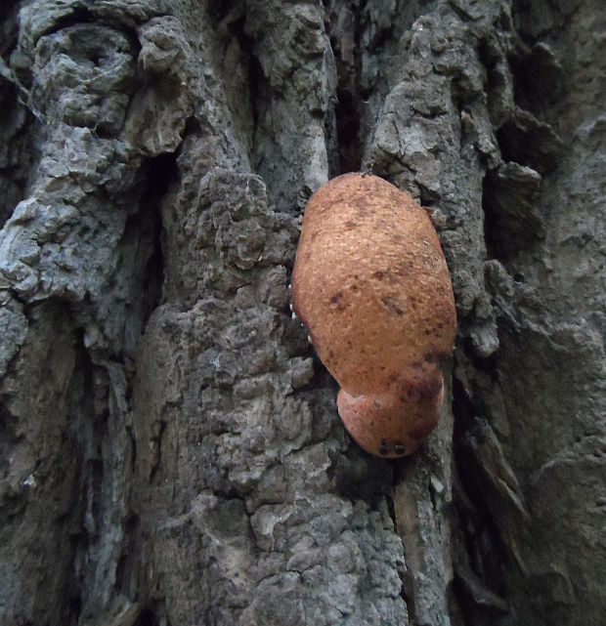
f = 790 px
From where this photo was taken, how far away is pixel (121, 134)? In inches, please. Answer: 16.7 in.
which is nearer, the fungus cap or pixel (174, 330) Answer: The fungus cap.
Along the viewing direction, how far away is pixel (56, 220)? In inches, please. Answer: 15.6 in.
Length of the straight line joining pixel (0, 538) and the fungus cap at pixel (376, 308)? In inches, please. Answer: 8.0 in.
